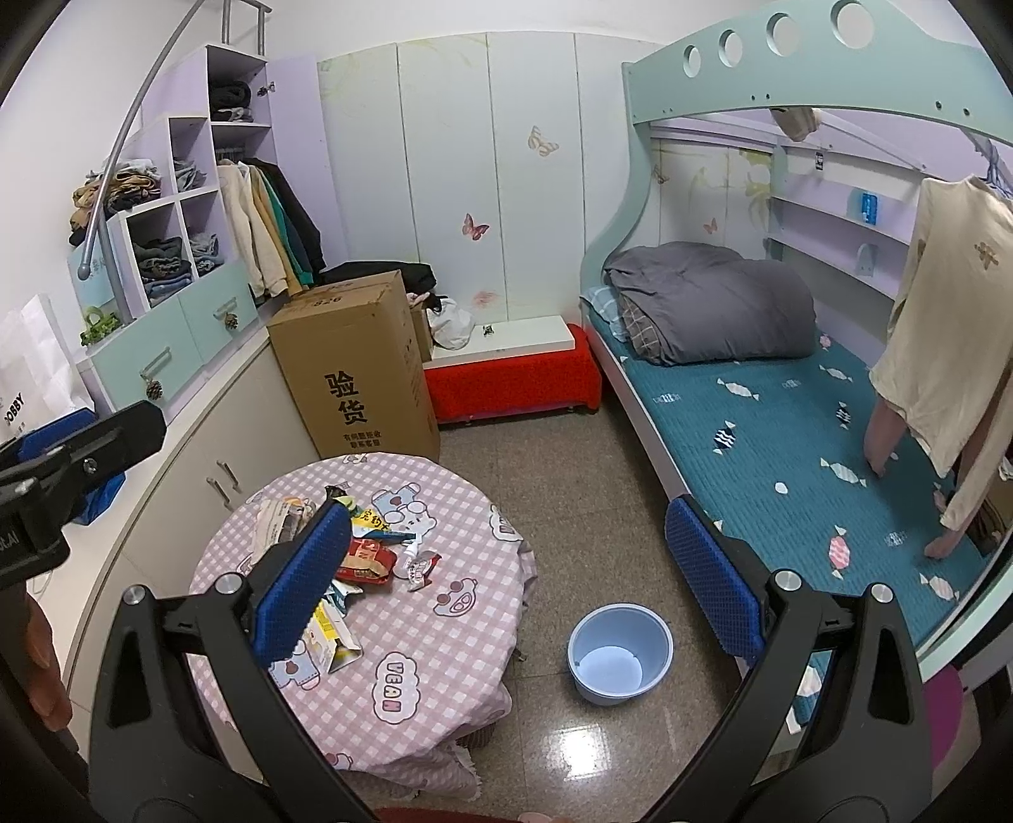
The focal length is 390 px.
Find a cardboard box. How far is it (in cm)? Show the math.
Pixel: (423, 335)
Edge pixels: (417, 306), (429, 361)
Apparent size = √((429 − 417)² + (361 − 306)²) = 56 px
Physical size ≈ 24.6 cm
Depth = focal length × physical size ÷ apparent size = 390 × 24.6 ÷ 56 = 171.3 cm
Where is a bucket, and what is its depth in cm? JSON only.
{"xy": [620, 649], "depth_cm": 89.6}
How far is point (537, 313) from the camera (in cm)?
195.0
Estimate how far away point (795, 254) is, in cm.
163.1
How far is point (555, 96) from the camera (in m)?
1.372
